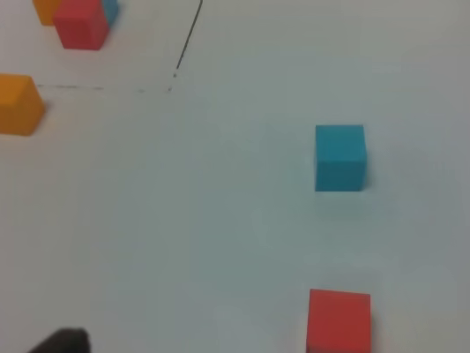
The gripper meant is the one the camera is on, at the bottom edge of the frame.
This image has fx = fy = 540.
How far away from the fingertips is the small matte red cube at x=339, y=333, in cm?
~22.1 centimetres.
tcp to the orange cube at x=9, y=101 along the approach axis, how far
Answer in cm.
~37.2 centimetres.
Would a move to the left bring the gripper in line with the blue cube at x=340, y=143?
No.
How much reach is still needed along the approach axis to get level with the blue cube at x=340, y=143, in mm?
~321 millimetres.
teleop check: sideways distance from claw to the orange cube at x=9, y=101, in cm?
20.7 centimetres left.
